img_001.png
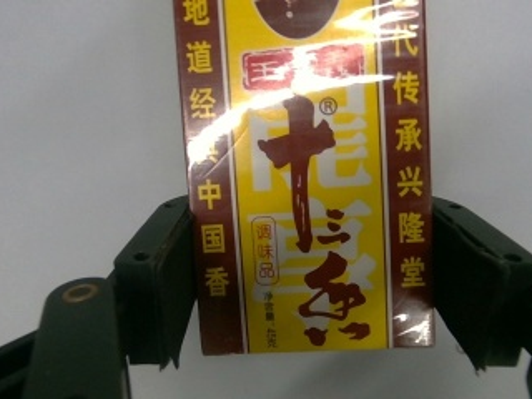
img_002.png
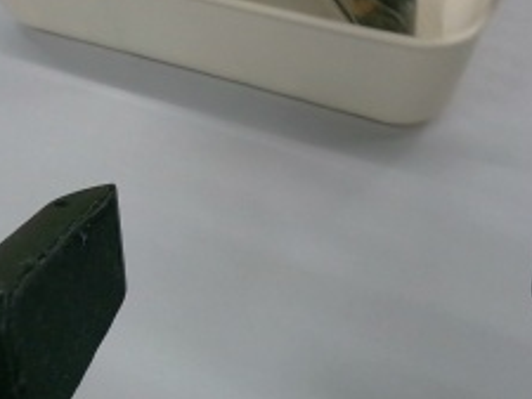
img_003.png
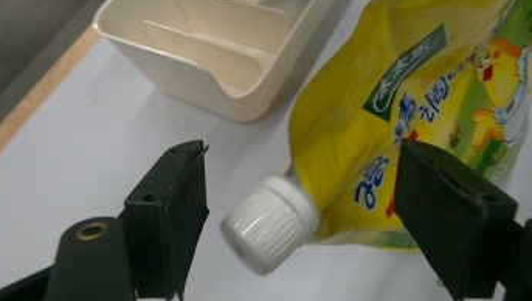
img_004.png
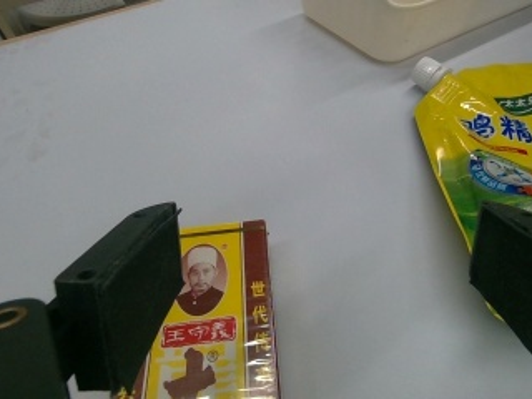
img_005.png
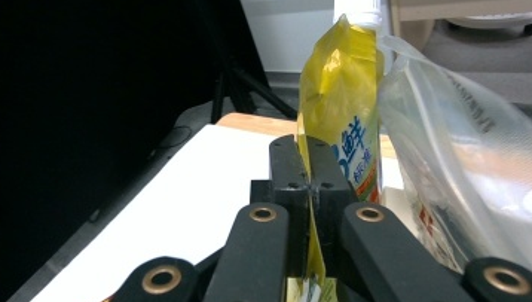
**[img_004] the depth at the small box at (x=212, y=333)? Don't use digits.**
fourteen centimetres

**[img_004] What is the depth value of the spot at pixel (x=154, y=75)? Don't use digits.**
thirty centimetres

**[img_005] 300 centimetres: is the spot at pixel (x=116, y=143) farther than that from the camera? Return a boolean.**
false

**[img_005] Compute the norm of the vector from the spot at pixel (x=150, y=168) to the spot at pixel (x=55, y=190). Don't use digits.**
forty-three centimetres

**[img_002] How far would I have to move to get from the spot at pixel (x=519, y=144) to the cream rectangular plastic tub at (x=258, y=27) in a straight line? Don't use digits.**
eleven centimetres

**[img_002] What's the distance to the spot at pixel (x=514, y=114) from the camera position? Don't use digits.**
twenty centimetres

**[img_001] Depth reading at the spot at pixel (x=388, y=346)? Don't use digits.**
nine centimetres

